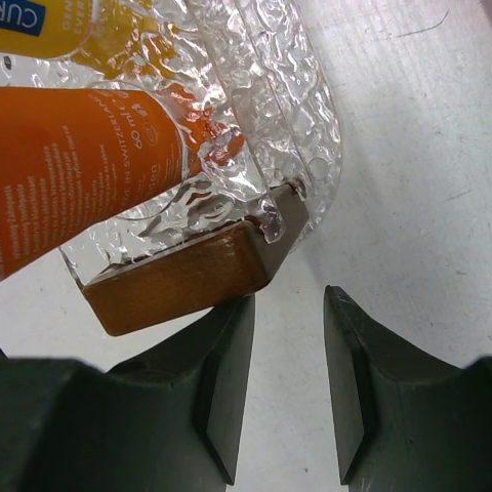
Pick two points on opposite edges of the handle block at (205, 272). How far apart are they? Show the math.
Actual size ≈ 1.9 cm
Edge pixels: (190, 240), (220, 302)
Size in pixels = √((220 - 190)² + (302 - 240)²) = 69 px
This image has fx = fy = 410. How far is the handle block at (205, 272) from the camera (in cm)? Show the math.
Distance = focal length × actual size / size in pixels = 410 × 1.9 / 69 = 11.3 cm
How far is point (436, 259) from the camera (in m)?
0.184
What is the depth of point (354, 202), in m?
0.182
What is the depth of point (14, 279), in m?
0.231
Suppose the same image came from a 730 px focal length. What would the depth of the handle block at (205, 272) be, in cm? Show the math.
Distance = focal length × actual size / size in pixels = 730 × 1.9 / 69 = 20.1 cm
